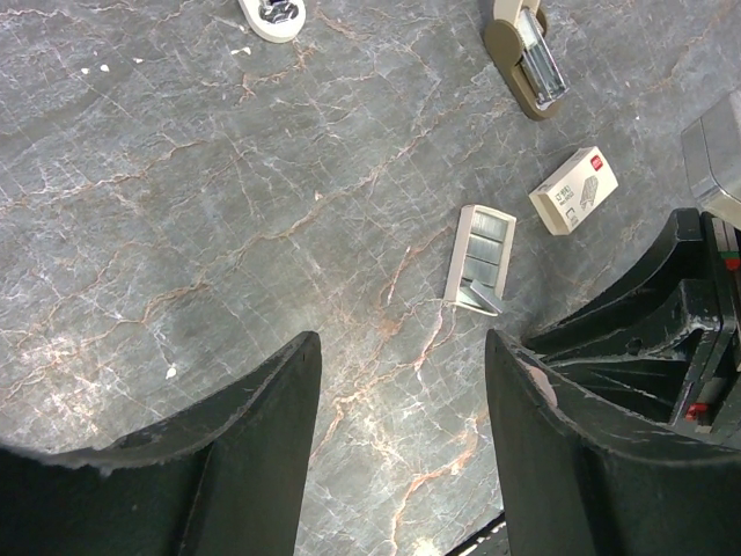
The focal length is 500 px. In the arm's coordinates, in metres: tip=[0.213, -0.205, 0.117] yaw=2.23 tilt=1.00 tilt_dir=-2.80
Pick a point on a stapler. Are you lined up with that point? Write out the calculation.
Stapler: at (525, 64)
Going straight down, the gripper lands at: (308, 326)
Error right in the picture ≈ 0.122 m
Error up in the picture ≈ 0.148 m
Picture right, in the arm's axes = (cos(yaw), sin(yaw)) = (cos(2.23), sin(2.23)) = (-0.612, 0.790)
Picture up, in the arm's axes = (-sin(yaw), cos(yaw)) = (-0.790, -0.612)
Move = error right × picture right + error up × picture up = 0.122 × (-0.612, 0.790) + 0.148 × (-0.790, -0.612) = (-0.192, 0.006) m
Goal = tip + move = (0.213, -0.205) + (-0.192, 0.006) = (0.021, -0.199) m
Length of the move = √((-0.192)² + 0.006²) = 0.192 m
Lined up (within 0.02 m)? 0.192 ≥ 0.02, so no
